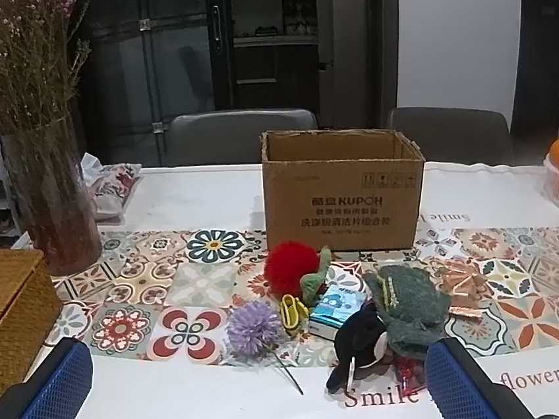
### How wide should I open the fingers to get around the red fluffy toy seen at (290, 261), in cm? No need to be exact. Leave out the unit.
5

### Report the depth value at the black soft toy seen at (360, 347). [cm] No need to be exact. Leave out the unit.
38

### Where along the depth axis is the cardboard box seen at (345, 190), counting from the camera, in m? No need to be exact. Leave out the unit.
0.55

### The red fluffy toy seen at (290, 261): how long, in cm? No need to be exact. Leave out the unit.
8

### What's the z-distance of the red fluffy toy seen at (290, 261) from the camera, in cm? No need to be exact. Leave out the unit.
50

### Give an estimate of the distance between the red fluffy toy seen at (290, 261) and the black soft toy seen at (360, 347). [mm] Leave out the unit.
155

